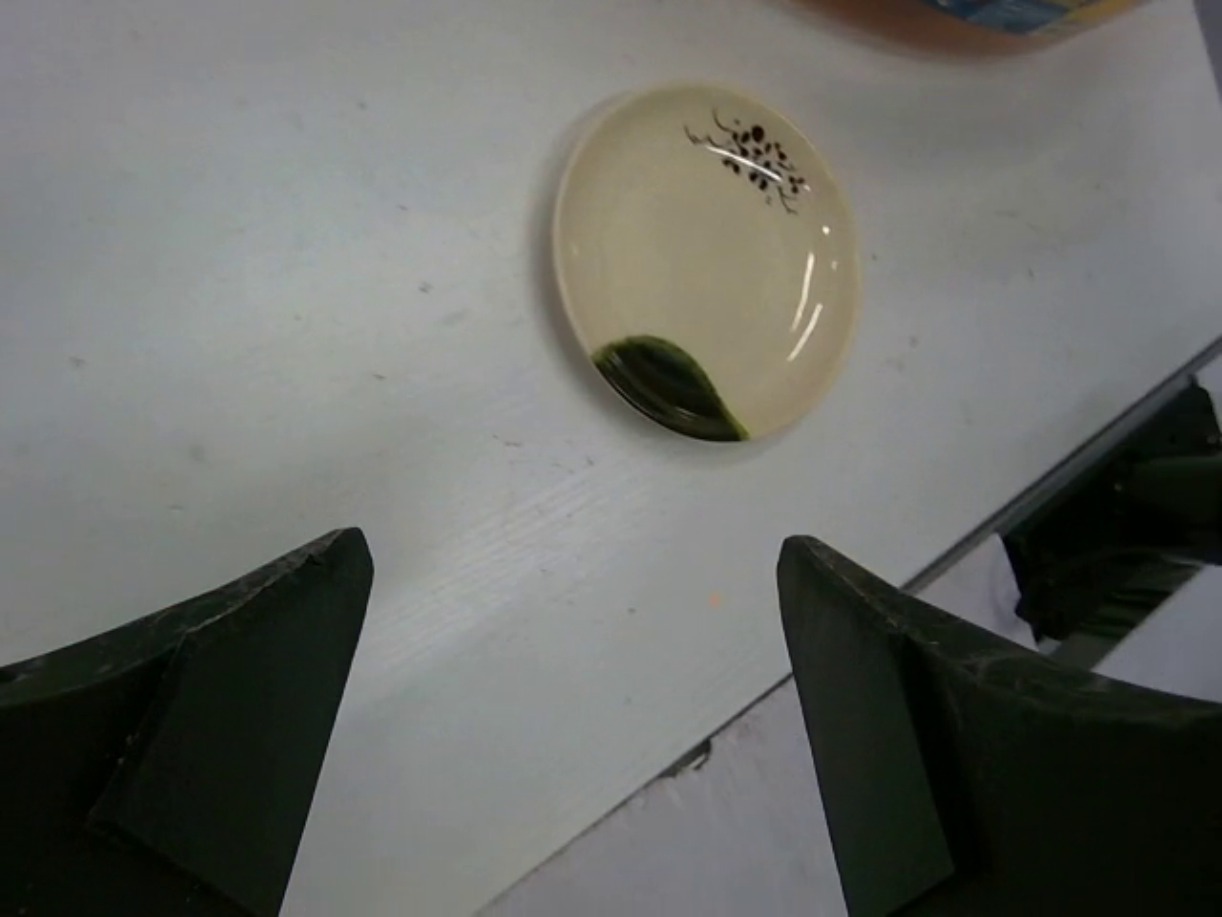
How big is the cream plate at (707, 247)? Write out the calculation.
True size ≈ 15.1 cm
Edges: (685, 84), (727, 441)
Apparent size = √((727 − 685)² + (441 − 84)²) = 359 px
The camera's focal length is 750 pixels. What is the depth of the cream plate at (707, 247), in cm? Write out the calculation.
Distance = focal length × true size ÷ apparent size = 750 × 15.1 ÷ 359 = 31.5 cm
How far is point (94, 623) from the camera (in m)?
0.238
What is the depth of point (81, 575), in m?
0.237
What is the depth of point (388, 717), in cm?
27.6
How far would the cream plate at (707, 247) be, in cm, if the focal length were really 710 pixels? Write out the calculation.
Distance = focal length × true size ÷ apparent size = 710 × 15.1 ÷ 359 = 29.9 cm
